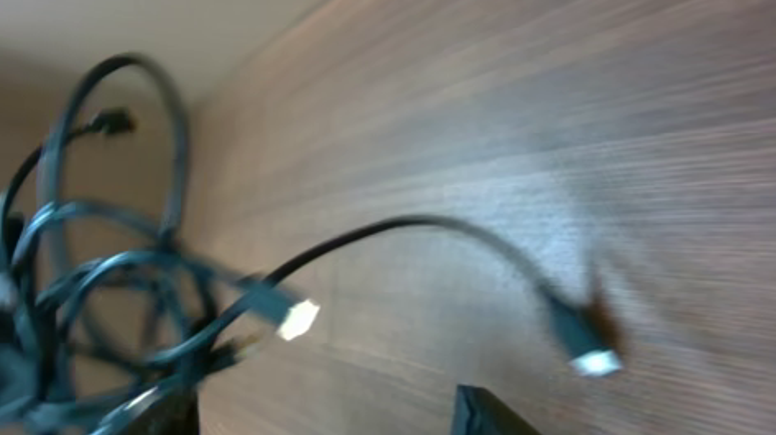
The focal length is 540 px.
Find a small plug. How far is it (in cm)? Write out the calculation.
Location: (592, 357)
Edges: (539, 290), (606, 375)
Span in the image = √((606 - 539)² + (375 - 290)²) = 108 px
True span ≈ 5.5 cm
Distance from the camera = focal length × true span / span in the image = 540 × 5.5 / 108 = 27.5 cm
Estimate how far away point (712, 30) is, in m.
0.246
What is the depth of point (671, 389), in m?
0.231
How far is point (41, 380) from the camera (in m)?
0.257
